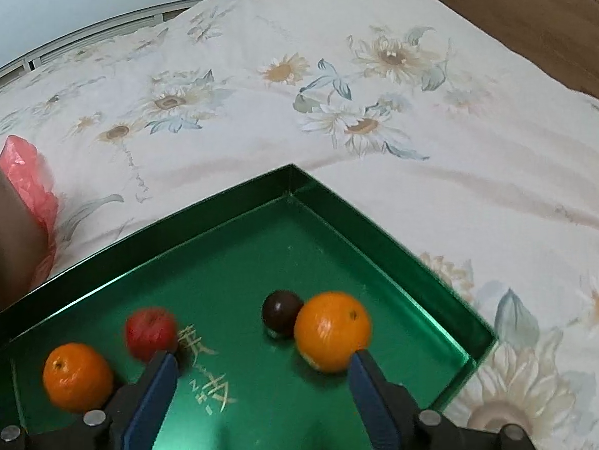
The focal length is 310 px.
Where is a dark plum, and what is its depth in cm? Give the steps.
Location: (280, 313)
Edge pixels: (272, 336), (287, 290)
Apparent size = √((287 - 272)² + (336 - 290)²) = 48 px
True size ≈ 3.0 cm
Distance = focal length · true size / apparent size = 310 · 3.0 / 48 = 19.4 cm
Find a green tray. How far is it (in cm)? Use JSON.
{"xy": [366, 246], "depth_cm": 23.1}
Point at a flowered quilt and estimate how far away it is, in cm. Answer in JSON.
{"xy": [373, 109], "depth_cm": 36.8}
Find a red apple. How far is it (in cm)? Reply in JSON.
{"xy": [150, 334], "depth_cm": 17.0}
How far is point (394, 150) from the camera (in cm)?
31.0
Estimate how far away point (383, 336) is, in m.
0.19
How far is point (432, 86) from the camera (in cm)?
36.6
